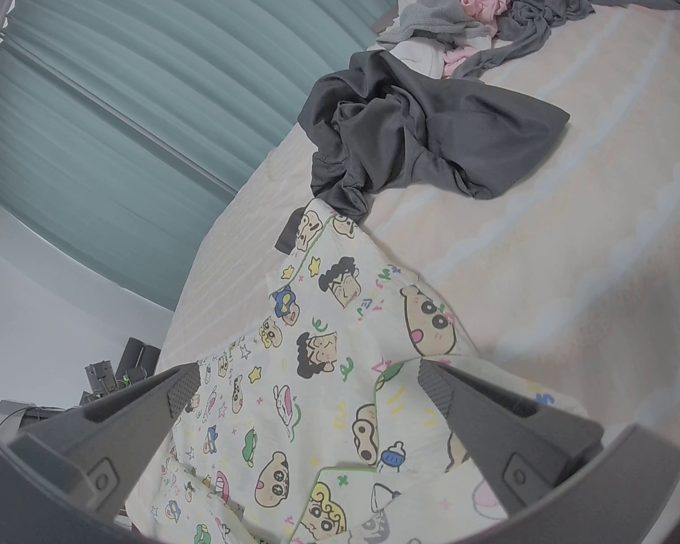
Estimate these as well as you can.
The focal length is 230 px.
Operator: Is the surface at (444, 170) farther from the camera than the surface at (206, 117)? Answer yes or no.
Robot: no
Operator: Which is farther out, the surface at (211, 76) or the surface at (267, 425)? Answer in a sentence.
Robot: As for the surface at (211, 76) and the surface at (267, 425), the farther away is the surface at (211, 76).
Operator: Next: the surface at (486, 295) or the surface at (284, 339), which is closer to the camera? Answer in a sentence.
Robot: In the comparison between the surface at (486, 295) and the surface at (284, 339), the closer to the camera is the surface at (486, 295).
